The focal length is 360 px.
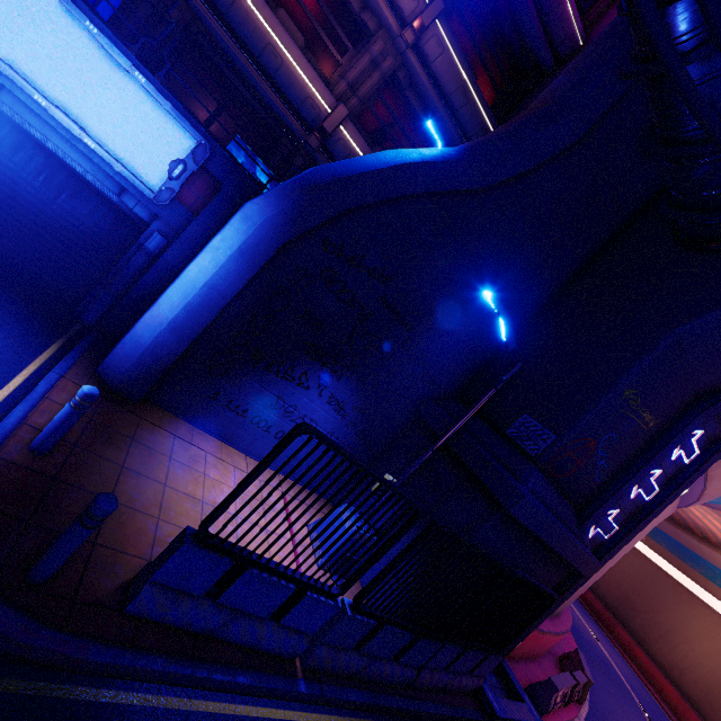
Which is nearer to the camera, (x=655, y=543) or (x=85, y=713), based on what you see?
(x=85, y=713)

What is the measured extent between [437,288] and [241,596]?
22.5ft

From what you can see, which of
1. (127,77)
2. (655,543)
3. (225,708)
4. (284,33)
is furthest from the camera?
(655,543)

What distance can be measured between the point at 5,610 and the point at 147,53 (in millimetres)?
14031

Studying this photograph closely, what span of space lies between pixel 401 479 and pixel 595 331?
554cm

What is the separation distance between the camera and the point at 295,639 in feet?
16.2

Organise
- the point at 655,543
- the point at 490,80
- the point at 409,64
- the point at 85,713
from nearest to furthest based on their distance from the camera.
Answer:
the point at 85,713
the point at 409,64
the point at 490,80
the point at 655,543

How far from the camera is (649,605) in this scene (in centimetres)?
3228

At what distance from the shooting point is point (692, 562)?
3134 cm

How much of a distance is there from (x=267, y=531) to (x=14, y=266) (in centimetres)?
766

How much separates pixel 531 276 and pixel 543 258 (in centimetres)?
51

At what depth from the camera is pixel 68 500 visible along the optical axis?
4402 mm

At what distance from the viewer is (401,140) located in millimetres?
14477

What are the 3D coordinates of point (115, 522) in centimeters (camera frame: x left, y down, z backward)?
(316, 209, -465)

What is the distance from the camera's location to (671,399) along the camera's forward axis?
8.06m

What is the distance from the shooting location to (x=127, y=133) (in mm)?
6633

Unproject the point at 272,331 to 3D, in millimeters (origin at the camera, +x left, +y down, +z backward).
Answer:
(1839, -597, -7496)

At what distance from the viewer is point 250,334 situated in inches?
290

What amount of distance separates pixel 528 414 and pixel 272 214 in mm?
6774

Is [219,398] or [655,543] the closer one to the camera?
[219,398]

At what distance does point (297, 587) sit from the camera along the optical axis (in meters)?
4.75

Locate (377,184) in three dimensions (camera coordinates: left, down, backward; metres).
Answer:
(-0.33, -3.29, -6.72)

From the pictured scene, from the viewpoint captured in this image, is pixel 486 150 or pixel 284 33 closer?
pixel 486 150
